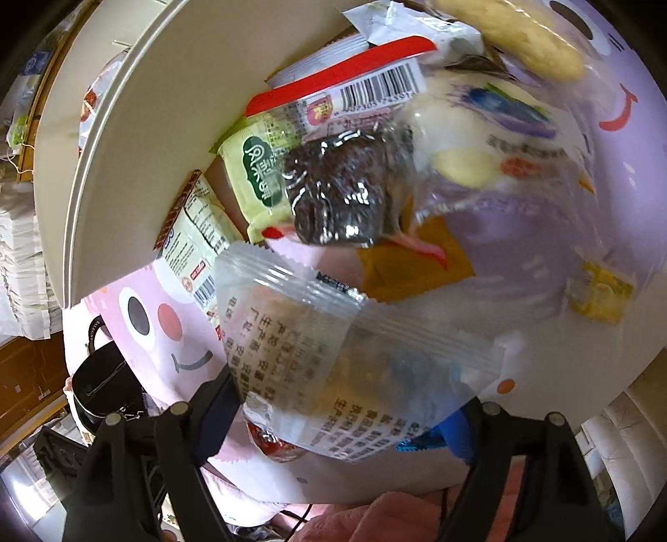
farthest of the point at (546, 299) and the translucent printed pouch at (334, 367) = point at (546, 299)
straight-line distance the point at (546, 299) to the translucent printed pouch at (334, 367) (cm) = 11.7
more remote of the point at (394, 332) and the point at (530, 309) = point at (530, 309)
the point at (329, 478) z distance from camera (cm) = 19.0
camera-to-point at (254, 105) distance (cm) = 9.3
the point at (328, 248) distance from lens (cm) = 12.5
